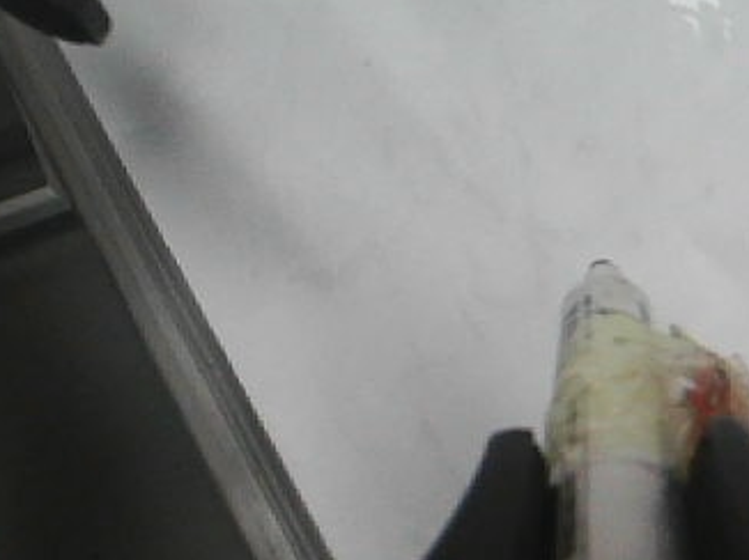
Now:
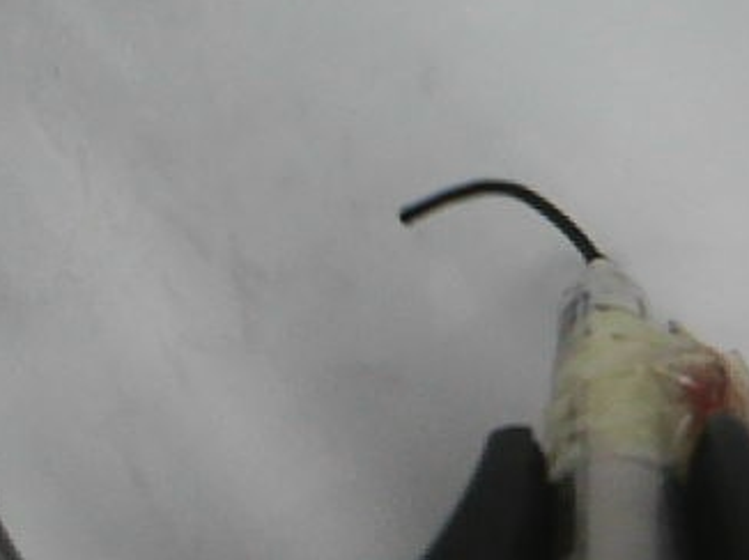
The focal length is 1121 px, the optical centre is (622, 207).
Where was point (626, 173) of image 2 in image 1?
out of view
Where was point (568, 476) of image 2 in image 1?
on the gripper
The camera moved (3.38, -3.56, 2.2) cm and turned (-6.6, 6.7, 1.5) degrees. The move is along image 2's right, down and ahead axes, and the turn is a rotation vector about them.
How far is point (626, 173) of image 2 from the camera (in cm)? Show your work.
Same point in image 1: out of view, so can't triangulate
Depth by eye ~ 19.6 cm
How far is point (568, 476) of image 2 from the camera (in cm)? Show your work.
Same point in image 1: it moves with the camera, so can't triangulate
Depth by eye ~ 10.4 cm
